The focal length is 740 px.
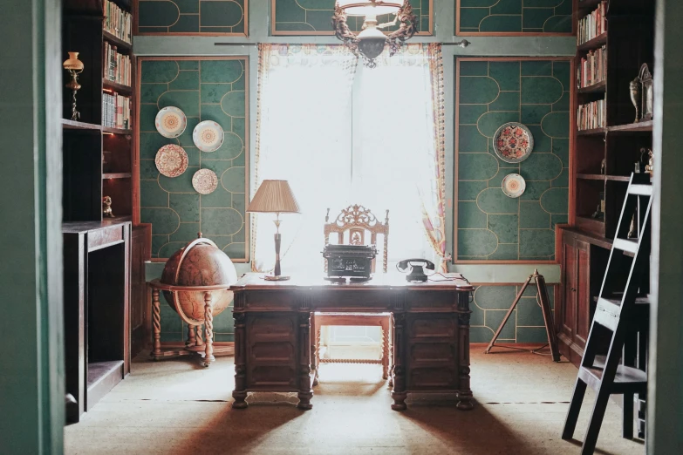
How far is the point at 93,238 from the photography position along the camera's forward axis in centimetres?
531

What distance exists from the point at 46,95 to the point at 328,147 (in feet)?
16.1

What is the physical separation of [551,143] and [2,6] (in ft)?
19.0

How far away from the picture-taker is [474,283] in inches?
283

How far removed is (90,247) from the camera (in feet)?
17.1

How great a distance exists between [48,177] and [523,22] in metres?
5.75

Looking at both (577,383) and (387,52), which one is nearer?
(577,383)

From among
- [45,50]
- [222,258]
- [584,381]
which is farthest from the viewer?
[222,258]

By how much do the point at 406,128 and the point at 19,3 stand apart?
202 inches

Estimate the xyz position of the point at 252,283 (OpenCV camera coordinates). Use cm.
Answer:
(-64, 40, 531)

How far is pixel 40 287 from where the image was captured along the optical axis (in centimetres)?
231

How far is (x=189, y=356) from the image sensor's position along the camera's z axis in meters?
6.80

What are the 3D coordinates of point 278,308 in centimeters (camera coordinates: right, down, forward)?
(-45, 58, 527)

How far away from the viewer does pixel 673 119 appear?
2.47 m

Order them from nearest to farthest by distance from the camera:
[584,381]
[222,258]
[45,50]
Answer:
[45,50] → [584,381] → [222,258]

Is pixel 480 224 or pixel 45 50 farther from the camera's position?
pixel 480 224

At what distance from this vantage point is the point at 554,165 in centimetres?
716

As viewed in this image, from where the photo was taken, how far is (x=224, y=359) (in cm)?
671

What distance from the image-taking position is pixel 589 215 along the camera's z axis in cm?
711

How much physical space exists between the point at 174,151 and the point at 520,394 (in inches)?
153

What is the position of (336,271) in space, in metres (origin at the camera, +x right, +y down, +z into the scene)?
(-0.04, 0.33, 5.54)

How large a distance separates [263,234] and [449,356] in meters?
2.50

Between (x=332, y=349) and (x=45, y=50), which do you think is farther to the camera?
(x=332, y=349)
